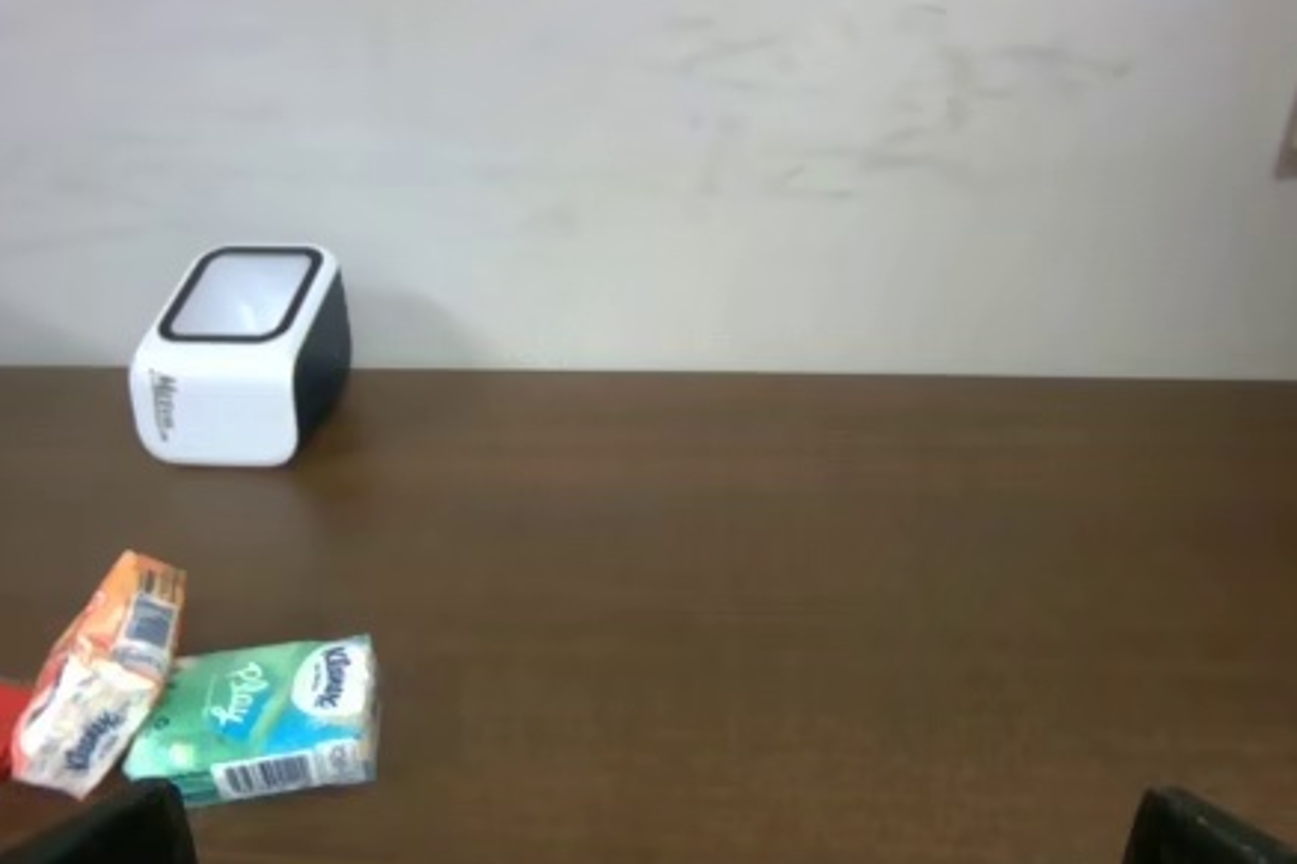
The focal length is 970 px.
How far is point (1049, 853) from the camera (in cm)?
29.6
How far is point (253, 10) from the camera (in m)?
0.542
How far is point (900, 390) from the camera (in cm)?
60.7
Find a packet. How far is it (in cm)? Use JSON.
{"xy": [262, 725], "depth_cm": 31.3}
